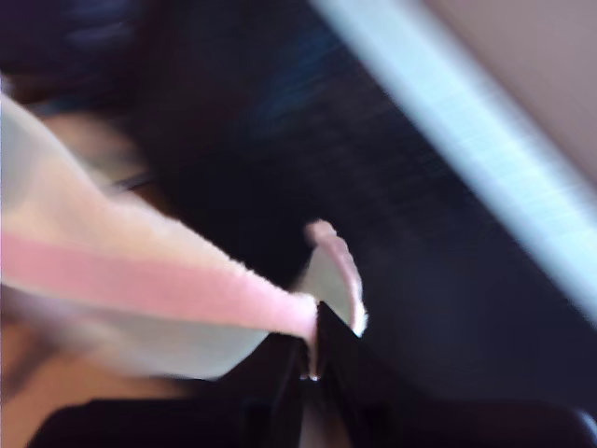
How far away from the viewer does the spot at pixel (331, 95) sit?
33.1cm.
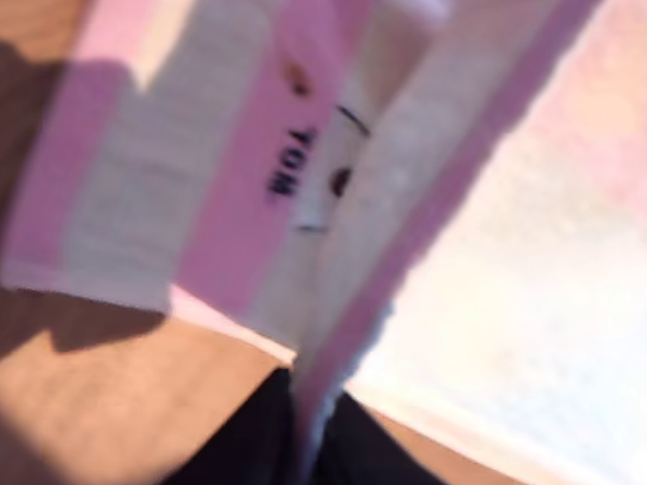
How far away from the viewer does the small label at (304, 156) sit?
20.3cm.
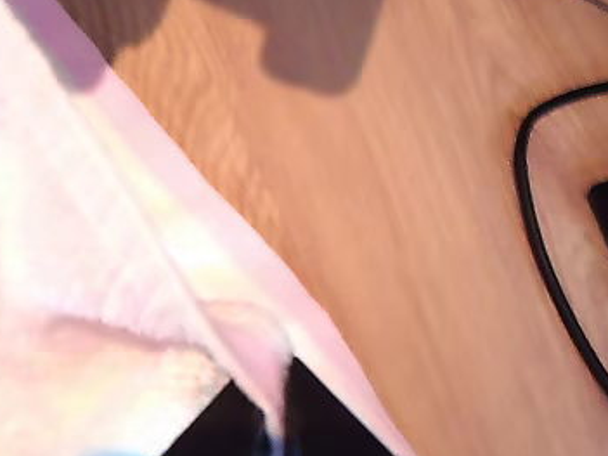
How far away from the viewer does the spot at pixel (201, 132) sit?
24.5cm.
